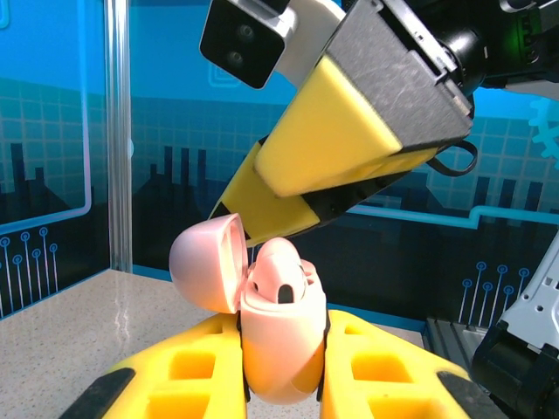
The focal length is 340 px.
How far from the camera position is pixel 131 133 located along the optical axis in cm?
80.3

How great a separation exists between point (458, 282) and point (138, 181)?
744mm

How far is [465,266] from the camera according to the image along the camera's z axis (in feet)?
2.152

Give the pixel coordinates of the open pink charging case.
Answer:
(281,345)

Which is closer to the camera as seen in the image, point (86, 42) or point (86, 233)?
point (86, 42)

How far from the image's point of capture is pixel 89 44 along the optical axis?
709 millimetres

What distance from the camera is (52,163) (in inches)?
26.10

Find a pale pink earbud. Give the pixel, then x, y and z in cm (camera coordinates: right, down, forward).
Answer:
(281, 275), at (0.1, 1.5, 7.8)

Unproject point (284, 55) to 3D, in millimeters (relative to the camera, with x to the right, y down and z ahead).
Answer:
(3, -81, 178)

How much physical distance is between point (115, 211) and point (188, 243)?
830 millimetres

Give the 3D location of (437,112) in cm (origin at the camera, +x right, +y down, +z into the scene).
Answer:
(5.0, -3.0, 10.6)

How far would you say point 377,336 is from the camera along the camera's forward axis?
7.6 cm

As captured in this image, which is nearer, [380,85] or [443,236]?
[380,85]

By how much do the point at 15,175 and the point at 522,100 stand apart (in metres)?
0.901

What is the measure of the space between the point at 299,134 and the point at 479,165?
63.9cm

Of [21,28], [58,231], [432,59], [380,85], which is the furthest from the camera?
[58,231]

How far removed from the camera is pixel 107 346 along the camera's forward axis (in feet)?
1.725

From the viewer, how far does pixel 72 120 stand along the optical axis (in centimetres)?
69.5

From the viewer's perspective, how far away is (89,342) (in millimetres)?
535
